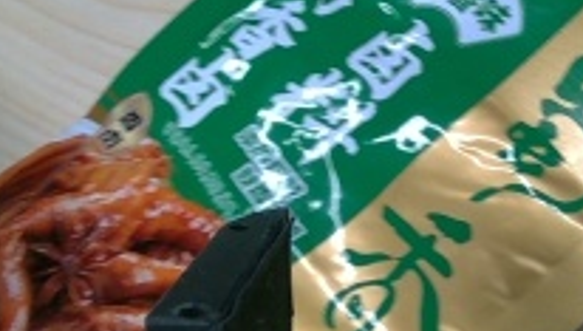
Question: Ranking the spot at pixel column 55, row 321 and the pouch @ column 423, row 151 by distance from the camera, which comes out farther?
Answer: the spot at pixel column 55, row 321

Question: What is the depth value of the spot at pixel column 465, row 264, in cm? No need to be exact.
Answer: 14 cm

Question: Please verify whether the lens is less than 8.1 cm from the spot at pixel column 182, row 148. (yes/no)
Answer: no

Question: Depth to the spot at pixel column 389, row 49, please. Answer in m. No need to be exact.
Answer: 0.17 m

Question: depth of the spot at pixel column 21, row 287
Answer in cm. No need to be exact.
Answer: 19 cm

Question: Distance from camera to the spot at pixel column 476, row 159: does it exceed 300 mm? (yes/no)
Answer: no

